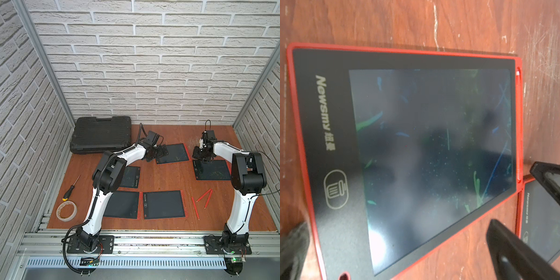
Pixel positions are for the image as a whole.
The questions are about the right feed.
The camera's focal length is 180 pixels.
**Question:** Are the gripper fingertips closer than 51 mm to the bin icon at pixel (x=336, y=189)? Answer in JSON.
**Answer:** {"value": true}

